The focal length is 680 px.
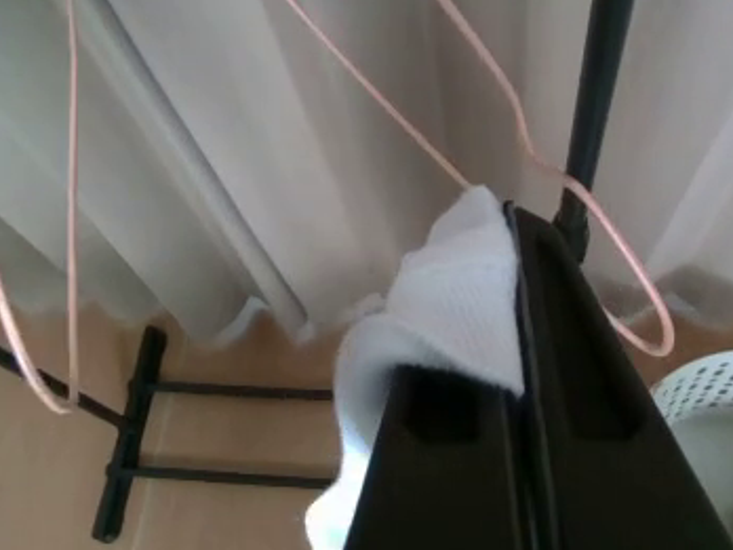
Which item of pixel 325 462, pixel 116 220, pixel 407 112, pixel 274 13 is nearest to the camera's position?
pixel 274 13

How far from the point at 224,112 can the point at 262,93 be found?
0.163 feet

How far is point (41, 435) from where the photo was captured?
4.739ft

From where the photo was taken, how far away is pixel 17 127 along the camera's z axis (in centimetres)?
87.7

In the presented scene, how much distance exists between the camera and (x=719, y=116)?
0.728 metres

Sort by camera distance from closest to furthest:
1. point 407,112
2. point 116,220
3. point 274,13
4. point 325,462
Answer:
1. point 274,13
2. point 407,112
3. point 116,220
4. point 325,462

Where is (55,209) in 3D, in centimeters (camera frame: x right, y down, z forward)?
(-47.6, -10.2, 111.7)

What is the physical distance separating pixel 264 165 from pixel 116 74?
23.0 centimetres

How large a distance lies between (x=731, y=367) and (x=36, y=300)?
1.359m

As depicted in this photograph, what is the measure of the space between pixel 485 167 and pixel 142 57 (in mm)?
435

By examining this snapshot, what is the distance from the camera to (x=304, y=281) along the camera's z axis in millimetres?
1238

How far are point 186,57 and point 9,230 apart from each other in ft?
2.326

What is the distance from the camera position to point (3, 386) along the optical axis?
1507 mm

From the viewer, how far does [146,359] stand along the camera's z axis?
145.3cm

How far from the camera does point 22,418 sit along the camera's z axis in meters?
1.468

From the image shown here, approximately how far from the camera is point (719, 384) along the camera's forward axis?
1063 mm

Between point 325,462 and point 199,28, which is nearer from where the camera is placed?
point 199,28

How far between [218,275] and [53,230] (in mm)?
281

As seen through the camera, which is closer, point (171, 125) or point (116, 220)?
point (171, 125)

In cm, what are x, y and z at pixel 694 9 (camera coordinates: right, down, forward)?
(31.9, -25.9, 62.9)

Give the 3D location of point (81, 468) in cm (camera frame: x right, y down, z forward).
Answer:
(-54.6, 37.5, 140.1)

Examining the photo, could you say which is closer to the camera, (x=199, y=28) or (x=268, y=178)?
(x=199, y=28)

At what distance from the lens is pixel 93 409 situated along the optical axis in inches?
49.83
